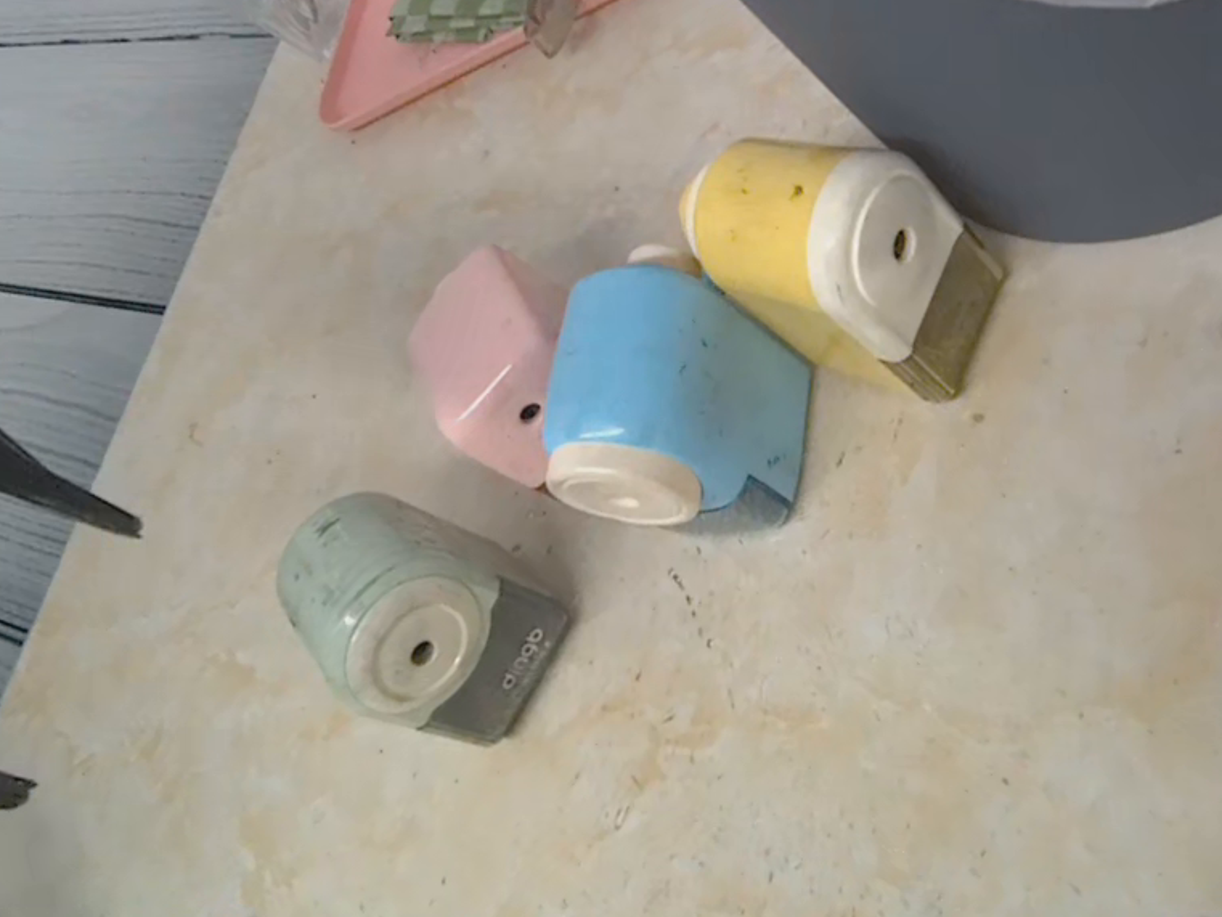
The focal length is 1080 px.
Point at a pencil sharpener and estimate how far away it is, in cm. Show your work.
Location: (427, 628)
Edges: (283, 551), (536, 687)
Span in pixels = √((536 − 283)² + (687 − 551)²) = 287 px
Actual span ≈ 9.9 cm
Distance = focal length × actual span / span in pixels = 1080 × 9.9 / 287 = 37.3 cm
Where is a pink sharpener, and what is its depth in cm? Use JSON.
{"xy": [492, 321], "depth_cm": 37.3}
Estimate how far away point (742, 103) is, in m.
0.454
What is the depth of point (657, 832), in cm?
34.7
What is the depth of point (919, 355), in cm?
32.0
